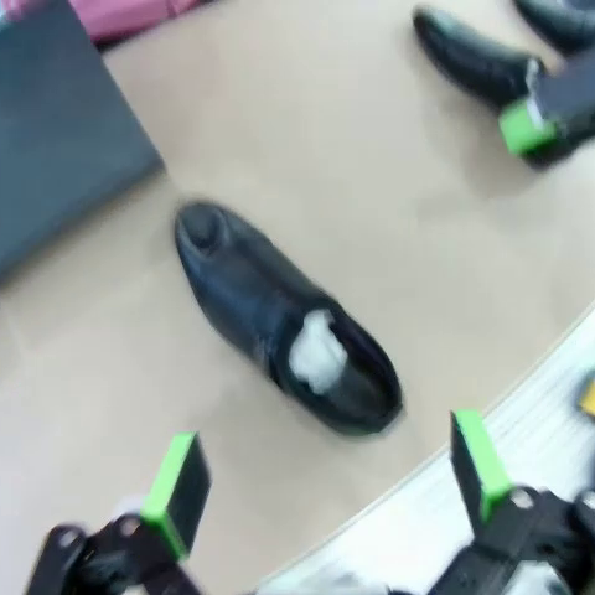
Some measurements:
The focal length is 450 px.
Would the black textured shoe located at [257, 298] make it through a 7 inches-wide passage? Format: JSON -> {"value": true}
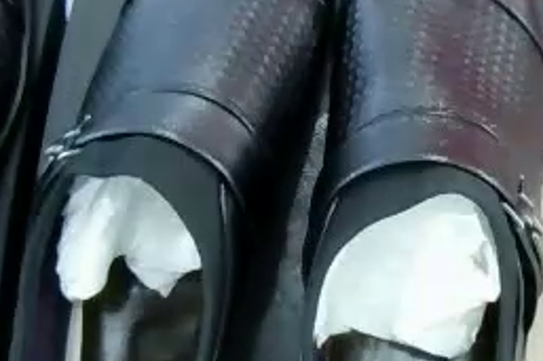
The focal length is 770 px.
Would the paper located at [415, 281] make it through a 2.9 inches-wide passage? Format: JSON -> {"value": true}
